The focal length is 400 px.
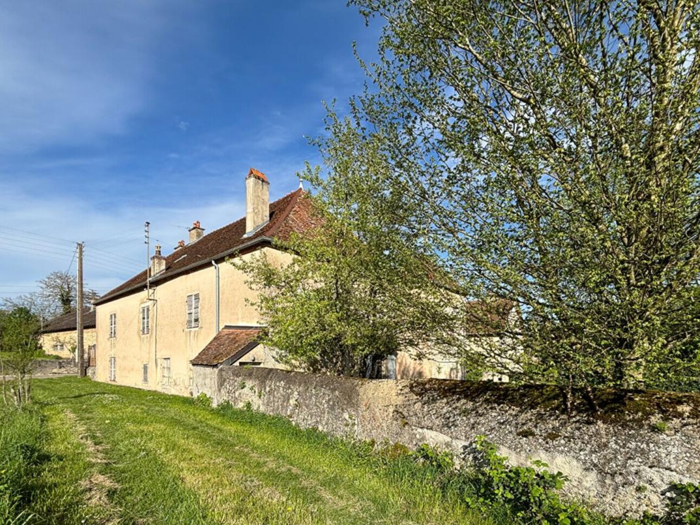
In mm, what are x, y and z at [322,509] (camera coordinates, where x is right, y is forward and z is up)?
(-309, 4574, -2808)

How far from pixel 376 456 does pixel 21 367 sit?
34.3 ft

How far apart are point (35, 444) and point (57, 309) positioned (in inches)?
2201

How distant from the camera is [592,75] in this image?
4.24 metres

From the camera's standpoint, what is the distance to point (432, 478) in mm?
5176

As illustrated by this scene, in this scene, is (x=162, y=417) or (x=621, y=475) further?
(x=162, y=417)

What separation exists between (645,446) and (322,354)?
7060mm

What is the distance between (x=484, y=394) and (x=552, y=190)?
2.73 m

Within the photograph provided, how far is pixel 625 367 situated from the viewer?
4.26 metres

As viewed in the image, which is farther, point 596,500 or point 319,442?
point 319,442

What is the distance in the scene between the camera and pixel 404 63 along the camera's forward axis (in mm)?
5903

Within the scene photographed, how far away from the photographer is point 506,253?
4.61 m

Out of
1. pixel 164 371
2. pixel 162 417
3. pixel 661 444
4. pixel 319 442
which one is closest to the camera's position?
pixel 661 444

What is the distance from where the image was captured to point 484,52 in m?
4.94

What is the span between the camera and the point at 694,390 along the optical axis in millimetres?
6523

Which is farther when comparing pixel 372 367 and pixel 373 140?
pixel 372 367

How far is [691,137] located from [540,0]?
2.37m

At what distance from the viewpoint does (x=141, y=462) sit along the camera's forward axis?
615cm

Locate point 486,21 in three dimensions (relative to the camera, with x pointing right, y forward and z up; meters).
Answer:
(1.66, 4.92, 2.94)

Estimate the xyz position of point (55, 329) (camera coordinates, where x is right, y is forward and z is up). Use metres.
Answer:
(-29.46, 40.20, -6.73)

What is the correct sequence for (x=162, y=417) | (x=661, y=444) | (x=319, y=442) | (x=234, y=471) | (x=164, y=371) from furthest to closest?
1. (x=164, y=371)
2. (x=162, y=417)
3. (x=319, y=442)
4. (x=234, y=471)
5. (x=661, y=444)

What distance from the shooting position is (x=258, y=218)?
15.9 m

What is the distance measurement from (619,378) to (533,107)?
10.4 feet
